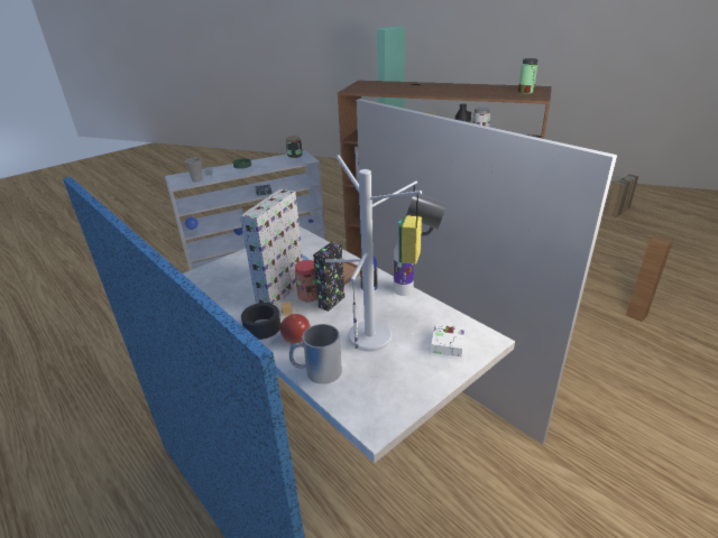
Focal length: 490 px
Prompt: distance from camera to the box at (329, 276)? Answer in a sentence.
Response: It's about 4.5 feet away.

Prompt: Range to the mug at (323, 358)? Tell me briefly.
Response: 3.7 feet, roughly.

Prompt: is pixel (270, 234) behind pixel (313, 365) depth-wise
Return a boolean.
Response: True

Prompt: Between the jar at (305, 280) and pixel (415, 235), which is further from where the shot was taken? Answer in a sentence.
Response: It would be the jar at (305, 280).

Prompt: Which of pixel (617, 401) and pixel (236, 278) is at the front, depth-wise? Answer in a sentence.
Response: Pretty sure it's pixel (236, 278).

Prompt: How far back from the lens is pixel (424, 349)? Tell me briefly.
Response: Close to 4.1 feet.

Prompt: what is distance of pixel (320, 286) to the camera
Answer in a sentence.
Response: I'd estimate 4.5 feet.

